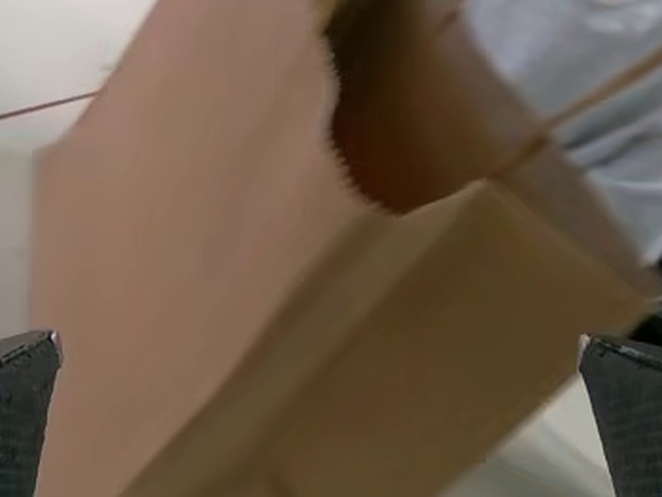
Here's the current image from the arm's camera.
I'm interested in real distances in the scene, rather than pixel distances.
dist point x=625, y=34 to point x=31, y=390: 32 inches.
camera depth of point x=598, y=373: 4 inches.
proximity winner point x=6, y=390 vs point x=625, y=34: Point x=6, y=390.
